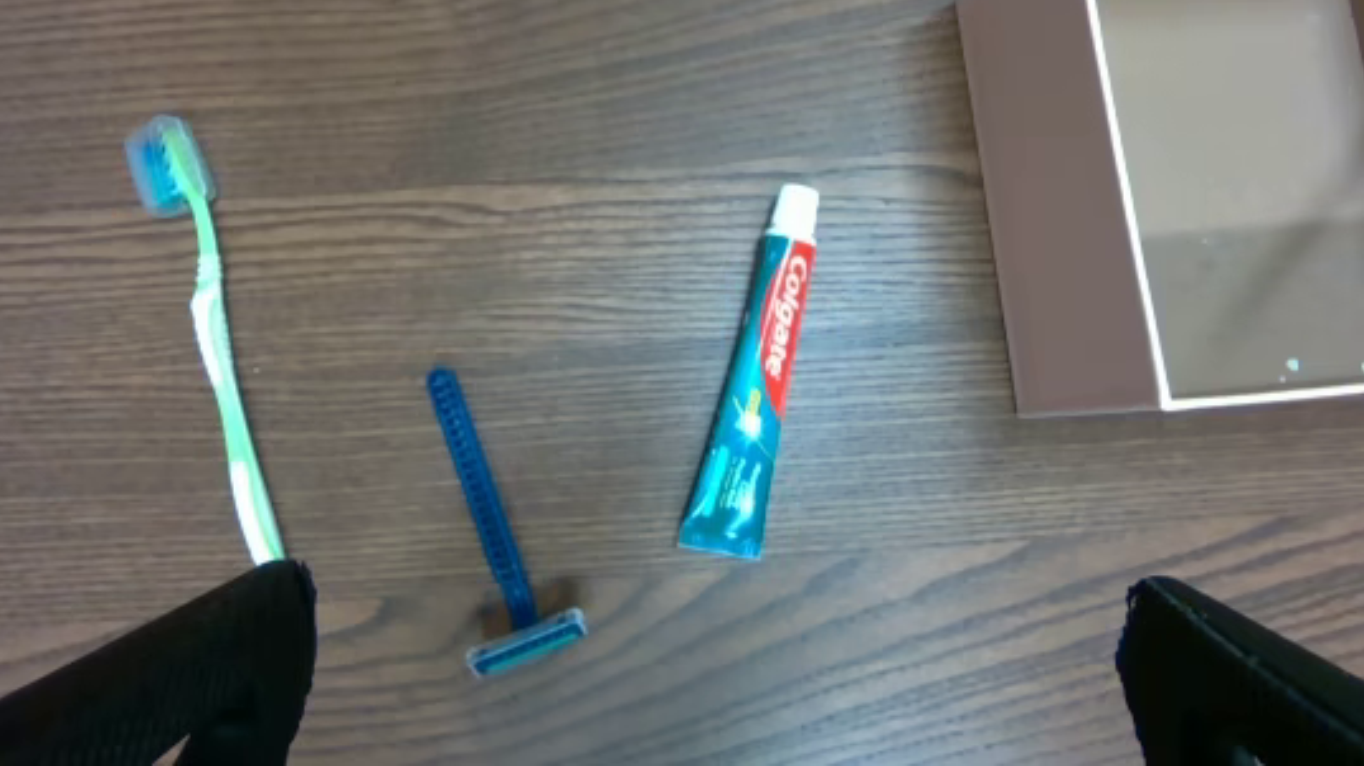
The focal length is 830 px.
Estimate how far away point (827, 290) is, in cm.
34.1
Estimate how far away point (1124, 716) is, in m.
0.320
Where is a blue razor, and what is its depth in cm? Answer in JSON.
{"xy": [548, 635], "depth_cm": 29.9}
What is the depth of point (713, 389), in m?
0.332
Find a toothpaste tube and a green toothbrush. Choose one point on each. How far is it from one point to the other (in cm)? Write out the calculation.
Toothpaste tube: pixel (723, 526), depth ≈ 31.3 cm
Green toothbrush: pixel (166, 155), depth ≈ 32.2 cm
Offset in the image plane ≈ 26.2 cm
Depth offset = 32.2 − 31.3 = 0.9 cm
Distance = √(offset in the image plane² + depth offset²) = √(26.2² + 0.9²) = 26.2 cm
